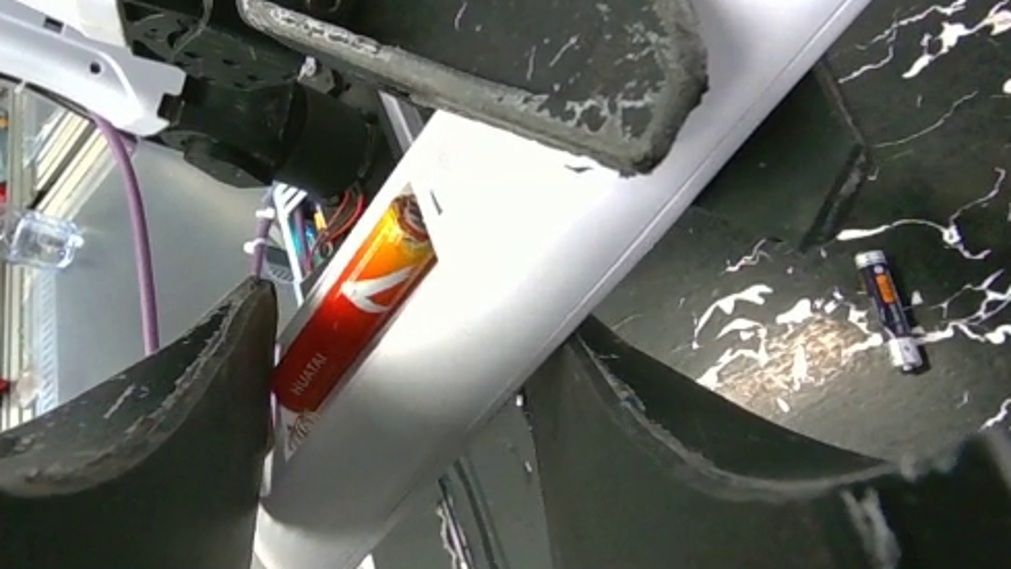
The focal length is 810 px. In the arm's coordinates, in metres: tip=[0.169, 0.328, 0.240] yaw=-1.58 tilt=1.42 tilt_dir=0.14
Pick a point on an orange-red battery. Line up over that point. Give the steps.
Orange-red battery: at (393, 257)
Where the gripper would land: (832, 453)
Error right in the image ~ 0.019 m, ignoring height (the point only appears left of the landing spot because of the viewpoint)
Error up in the image ~ -0.004 m
Image right, in the arm's axes = (cos(yaw), sin(yaw)) = (cos(-1.58), sin(-1.58)) = (-0.009, -1.000)
Image up, in the arm's axes = (-sin(yaw), cos(yaw)) = (1.000, -0.009)
Move = error right * image right + error up * image up = 0.019 * (-0.009, -1.000) + (-0.004) * (1.000, -0.009) = (-0.004, -0.019) m
Goal = tip + move = (0.169, 0.328) + (-0.004, -0.019) = (0.165, 0.309) m
Distance to move = sqrt((-0.004)**2 + (-0.019)**2) = 0.019 m
Already lined up (within 0.02 m)? 0.019 < 0.02, so yes
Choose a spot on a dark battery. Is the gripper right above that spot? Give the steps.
Dark battery: at (871, 265)
Where the gripper would land: (832, 453)
Error right in the image ~ 0.032 m
Error up in the image ~ 0.060 m
Image right, in the arm's axes = (cos(yaw), sin(yaw)) = (cos(-1.58), sin(-1.58)) = (-0.009, -1.000)
Image up, in the arm's axes = (-sin(yaw), cos(yaw)) = (1.000, -0.009)
Move = error right * image right + error up * image up = 0.032 * (-0.009, -1.000) + 0.060 * (1.000, -0.009) = (0.060, -0.033) m
Goal = tip + move = (0.169, 0.328) + (0.060, -0.033) = (0.229, 0.295) m
Distance to move = sqrt(0.060**2 + (-0.033)**2) = 0.068 m
Lined up (within 0.02 m)? 0.068 >= 0.02, so no
